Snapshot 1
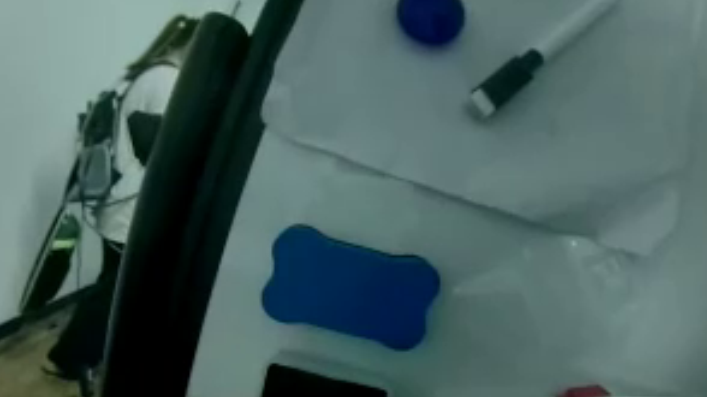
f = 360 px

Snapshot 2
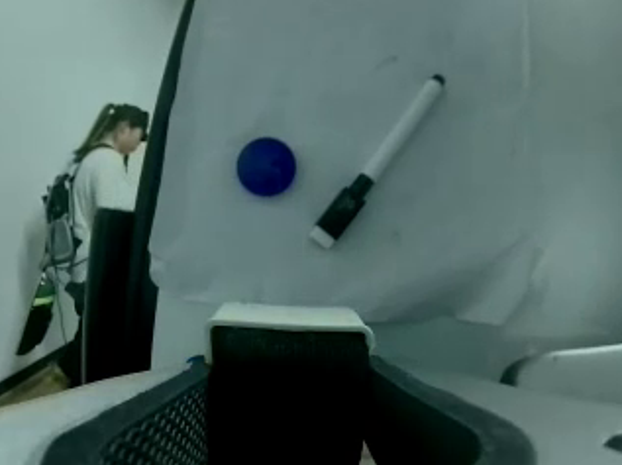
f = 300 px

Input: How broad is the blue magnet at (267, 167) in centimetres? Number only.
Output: 2.9
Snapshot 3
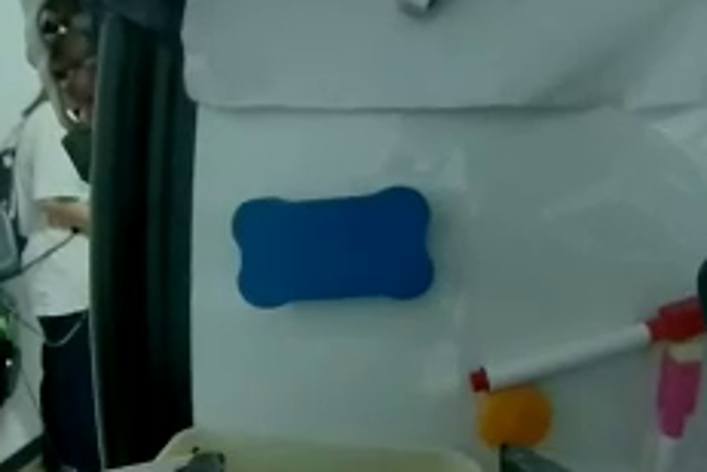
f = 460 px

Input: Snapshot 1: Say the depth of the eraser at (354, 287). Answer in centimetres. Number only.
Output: 14.6
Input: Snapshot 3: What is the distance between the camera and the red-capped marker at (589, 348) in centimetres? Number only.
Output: 16.5
